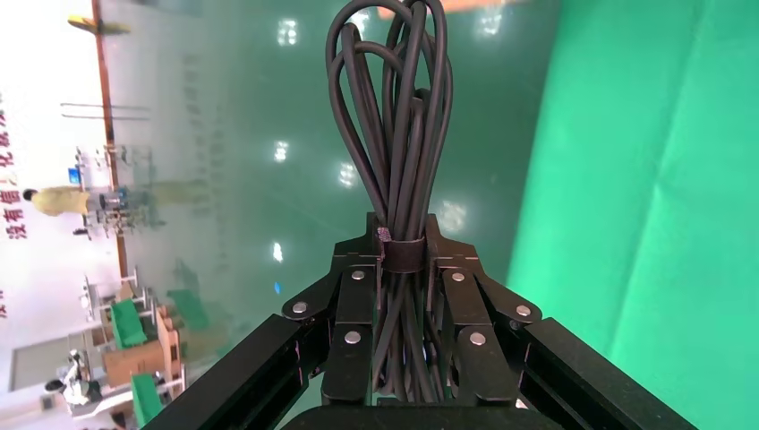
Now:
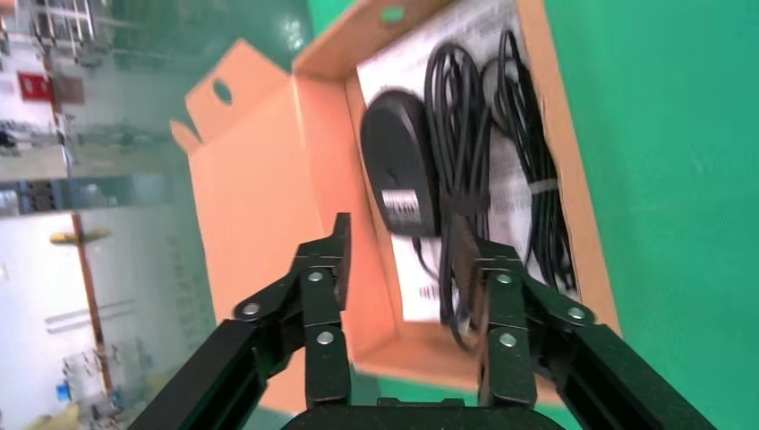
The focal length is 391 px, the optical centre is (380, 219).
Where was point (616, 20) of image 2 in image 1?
out of view
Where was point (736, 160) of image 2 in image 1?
out of view
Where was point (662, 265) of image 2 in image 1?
out of view
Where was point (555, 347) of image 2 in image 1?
on the gripper
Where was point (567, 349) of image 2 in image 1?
on the gripper
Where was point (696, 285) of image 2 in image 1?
out of view
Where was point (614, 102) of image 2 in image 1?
out of view
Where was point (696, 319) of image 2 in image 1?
out of view
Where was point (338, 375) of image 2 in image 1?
on the gripper
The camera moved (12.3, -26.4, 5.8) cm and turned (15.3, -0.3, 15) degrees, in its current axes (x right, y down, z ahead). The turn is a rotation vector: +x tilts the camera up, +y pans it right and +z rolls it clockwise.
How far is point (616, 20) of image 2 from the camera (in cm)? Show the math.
Match in image 1: out of view, so can't triangulate
Depth ≈ 17.3 cm
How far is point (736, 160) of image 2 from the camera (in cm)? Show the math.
Match in image 1: out of view, so can't triangulate
Depth ≈ 15.3 cm
